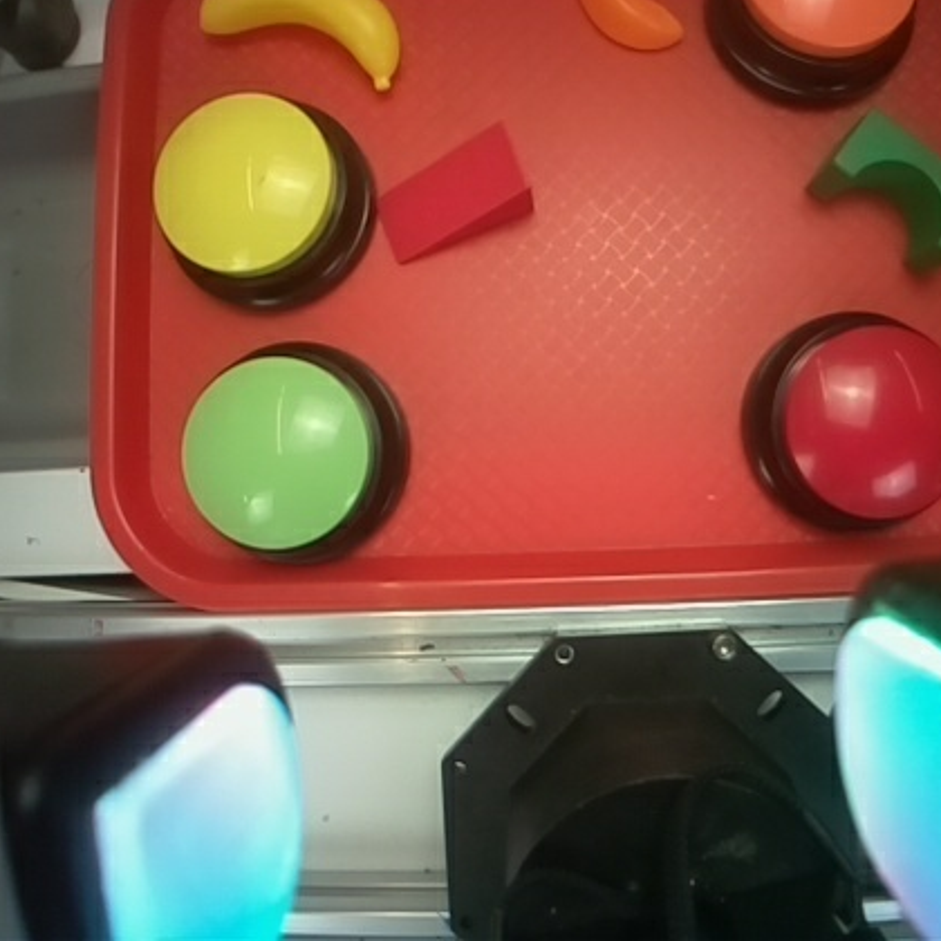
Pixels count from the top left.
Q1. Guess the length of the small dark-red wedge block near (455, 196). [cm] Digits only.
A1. 6.2

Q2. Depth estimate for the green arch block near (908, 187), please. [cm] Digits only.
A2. 29.6

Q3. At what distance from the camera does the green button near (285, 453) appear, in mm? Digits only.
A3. 267

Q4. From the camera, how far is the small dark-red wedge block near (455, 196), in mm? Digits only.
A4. 296

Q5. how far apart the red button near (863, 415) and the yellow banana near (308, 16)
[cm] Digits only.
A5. 27.8

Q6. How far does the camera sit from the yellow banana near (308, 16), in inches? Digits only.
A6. 11.9

